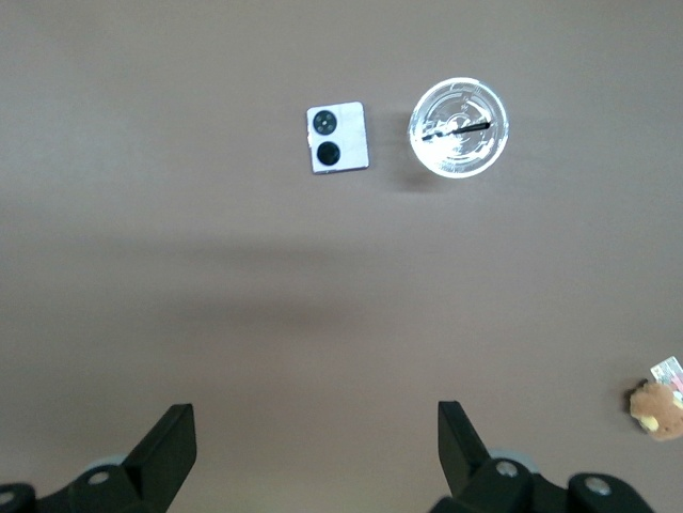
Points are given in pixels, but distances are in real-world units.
how far apart point (111, 273) and point (28, 217)
Tell me briefly.
Answer:
Best guess: 14.2 cm.
I want to know how far point (572, 253) is from the camera. Tell me briefly.
Answer:
About 56.1 cm from the camera.
Guess how far point (60, 283) is from the lens. Answer in a sentence.
Answer:
It's 60.2 cm away.
What distance is point (234, 125) from the camera at? Tell me briefly.
Answer:
About 55.9 cm from the camera.
How far off is point (647, 228) from whoever took this picture? Answer in a sentence.
Answer:
It's 55.1 cm away.
Work out how far point (234, 125) is from point (647, 228). Tell me briefly.
Answer:
Around 57.5 cm.
what depth is point (34, 30) at
Tell me briefly.
Answer:
55.3 cm.
In three-dimensional space, how far apart are point (60, 283) and point (34, 30)? Answer in a sentence.
Answer:
That's roughly 34.8 cm.
